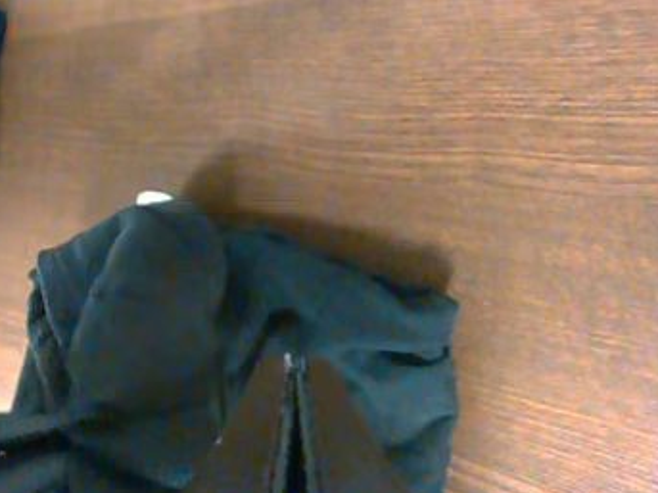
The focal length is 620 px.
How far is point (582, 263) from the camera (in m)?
0.28
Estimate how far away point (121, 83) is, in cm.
47.0
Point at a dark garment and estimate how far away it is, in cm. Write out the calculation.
Location: (173, 296)
Opposite edges: (27, 352), (449, 352)
Size in the image = 449 - 27 = 422 px
Actual size ≈ 20.4 cm
Distance = focal length · actual size / size in the image = 620 · 20.4 / 422 = 30.0 cm
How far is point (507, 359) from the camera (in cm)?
29.4
